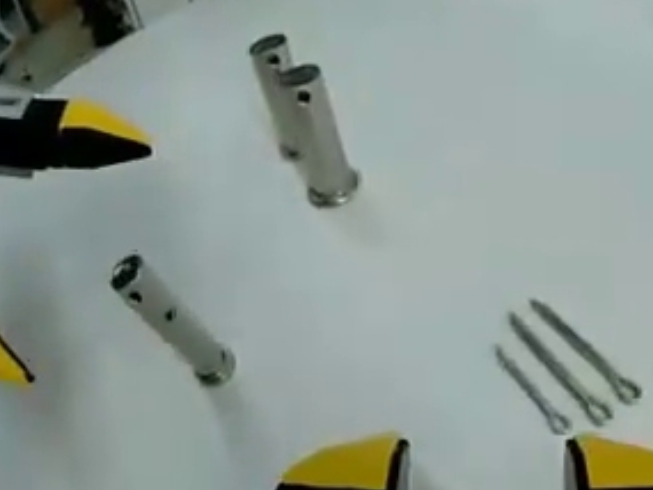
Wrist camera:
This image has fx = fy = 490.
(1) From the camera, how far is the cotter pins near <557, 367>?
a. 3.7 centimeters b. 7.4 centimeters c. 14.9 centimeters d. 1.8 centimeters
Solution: c
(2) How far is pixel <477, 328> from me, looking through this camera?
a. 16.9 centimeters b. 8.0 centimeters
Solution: a
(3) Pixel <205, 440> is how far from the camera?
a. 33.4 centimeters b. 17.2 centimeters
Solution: b
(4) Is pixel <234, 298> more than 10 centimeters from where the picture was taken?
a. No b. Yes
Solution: b
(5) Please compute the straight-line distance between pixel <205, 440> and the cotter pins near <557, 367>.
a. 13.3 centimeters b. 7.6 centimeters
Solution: a
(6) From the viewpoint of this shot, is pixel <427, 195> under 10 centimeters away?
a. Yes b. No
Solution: b
